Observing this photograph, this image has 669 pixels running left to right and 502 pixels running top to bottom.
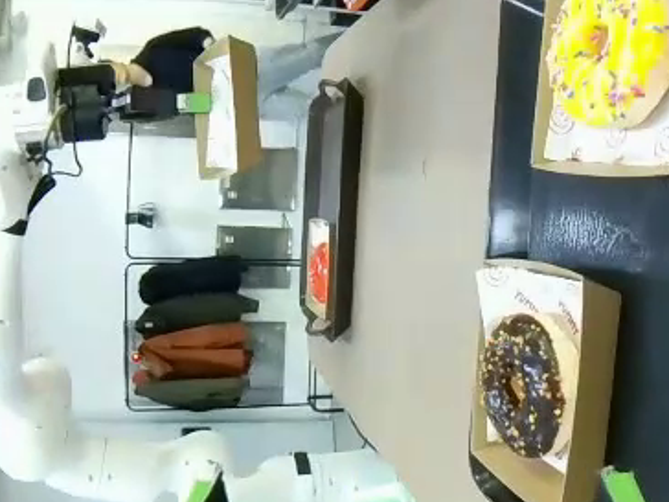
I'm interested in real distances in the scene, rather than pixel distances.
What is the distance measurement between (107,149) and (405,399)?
388.0cm

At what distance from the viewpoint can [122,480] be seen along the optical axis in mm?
1020

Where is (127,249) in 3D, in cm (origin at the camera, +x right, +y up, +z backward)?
(-135.3, 2.6, -422.1)

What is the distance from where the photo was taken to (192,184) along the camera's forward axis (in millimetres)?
4284

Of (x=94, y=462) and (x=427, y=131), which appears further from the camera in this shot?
(x=94, y=462)

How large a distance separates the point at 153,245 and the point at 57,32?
161.7cm

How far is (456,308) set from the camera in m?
0.594

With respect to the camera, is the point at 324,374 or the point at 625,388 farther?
the point at 324,374

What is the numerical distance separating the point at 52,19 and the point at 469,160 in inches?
170.74

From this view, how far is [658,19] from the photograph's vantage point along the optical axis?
0.282 metres

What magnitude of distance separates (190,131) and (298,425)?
2.141m

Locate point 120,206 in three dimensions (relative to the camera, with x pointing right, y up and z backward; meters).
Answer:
(-1.399, 0.301, -4.204)

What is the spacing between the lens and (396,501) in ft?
3.537

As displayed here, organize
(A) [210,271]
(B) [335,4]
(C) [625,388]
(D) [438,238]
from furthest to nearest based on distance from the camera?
(A) [210,271] > (B) [335,4] > (D) [438,238] > (C) [625,388]

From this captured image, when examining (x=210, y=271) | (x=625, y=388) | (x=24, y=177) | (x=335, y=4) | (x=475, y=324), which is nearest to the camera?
(x=625, y=388)

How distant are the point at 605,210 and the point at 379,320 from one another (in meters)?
0.481

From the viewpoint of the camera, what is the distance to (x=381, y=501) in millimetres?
1078

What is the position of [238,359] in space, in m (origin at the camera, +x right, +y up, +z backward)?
(-0.623, -0.685, -4.195)

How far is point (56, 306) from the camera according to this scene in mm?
4123

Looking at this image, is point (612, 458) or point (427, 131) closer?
point (612, 458)

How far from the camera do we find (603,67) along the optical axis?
0.316 m

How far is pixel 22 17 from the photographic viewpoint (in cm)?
403.5

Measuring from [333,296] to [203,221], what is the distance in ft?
11.422
